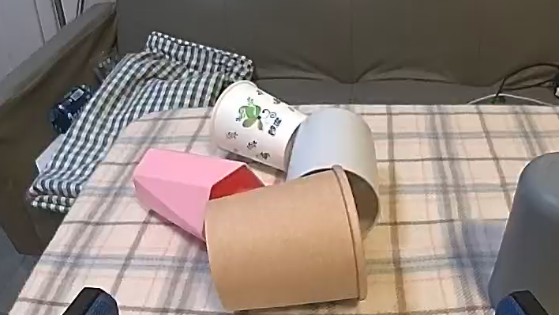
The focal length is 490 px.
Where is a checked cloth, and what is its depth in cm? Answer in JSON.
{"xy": [158, 91], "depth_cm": 93.9}
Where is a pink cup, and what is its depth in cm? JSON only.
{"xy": [185, 187], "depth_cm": 34.4}
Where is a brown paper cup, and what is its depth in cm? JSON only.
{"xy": [288, 241], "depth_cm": 27.2}
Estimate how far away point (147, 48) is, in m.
1.10
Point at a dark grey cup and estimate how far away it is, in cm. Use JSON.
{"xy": [556, 235], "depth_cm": 24.3}
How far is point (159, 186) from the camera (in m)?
0.36
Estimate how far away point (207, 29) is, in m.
1.10
